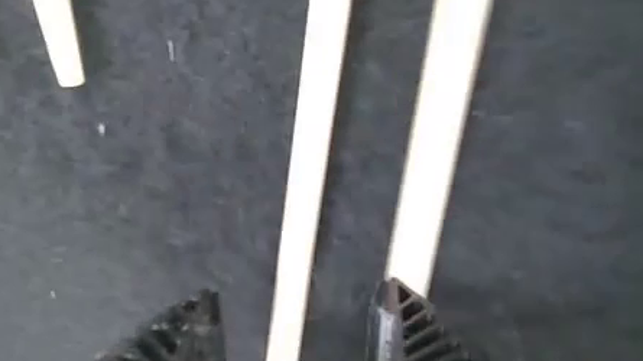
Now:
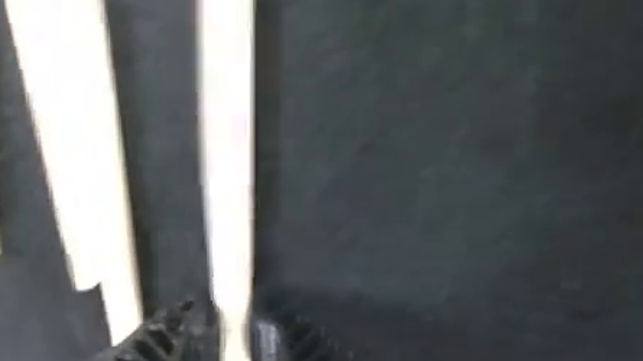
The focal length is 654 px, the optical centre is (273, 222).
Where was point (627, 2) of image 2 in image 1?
out of view
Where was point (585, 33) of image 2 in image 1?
out of view
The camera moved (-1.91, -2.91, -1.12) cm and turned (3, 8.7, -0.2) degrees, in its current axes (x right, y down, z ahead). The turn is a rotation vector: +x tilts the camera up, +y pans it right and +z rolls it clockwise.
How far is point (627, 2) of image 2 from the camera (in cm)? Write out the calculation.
In image 1: out of view, so can't triangulate
Depth ≈ 10.1 cm
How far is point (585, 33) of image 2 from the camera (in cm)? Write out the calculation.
In image 1: out of view, so can't triangulate
Depth ≈ 10.4 cm
